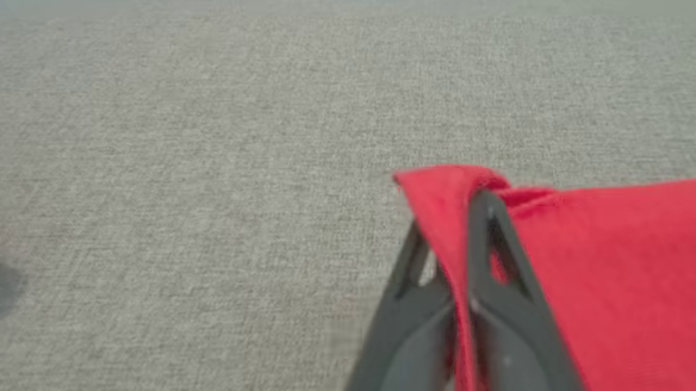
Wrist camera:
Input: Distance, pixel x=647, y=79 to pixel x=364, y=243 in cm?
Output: About 12.8 centimeters.
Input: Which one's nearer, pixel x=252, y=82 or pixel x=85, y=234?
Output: Pixel x=85, y=234.
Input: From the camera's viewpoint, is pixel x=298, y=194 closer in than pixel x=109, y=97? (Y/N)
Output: Y.
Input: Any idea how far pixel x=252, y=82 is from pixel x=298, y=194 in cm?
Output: About 7.0 centimeters.
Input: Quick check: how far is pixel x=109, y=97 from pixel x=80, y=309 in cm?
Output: About 9.8 centimeters.
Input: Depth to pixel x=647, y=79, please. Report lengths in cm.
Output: About 20.6 centimeters.
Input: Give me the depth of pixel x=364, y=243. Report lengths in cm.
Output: About 17.2 centimeters.
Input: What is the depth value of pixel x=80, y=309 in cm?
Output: About 17.4 centimeters.
